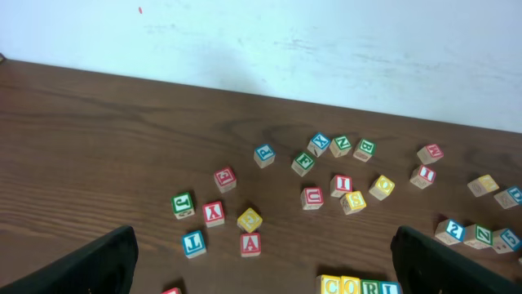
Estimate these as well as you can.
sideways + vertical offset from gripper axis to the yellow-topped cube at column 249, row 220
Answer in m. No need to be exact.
left by 0.02; down by 0.22
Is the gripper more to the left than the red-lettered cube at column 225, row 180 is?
No.
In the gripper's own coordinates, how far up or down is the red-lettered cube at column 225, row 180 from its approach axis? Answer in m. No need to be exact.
down by 0.18
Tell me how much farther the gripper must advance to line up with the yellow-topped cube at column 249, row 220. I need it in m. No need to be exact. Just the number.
0.26
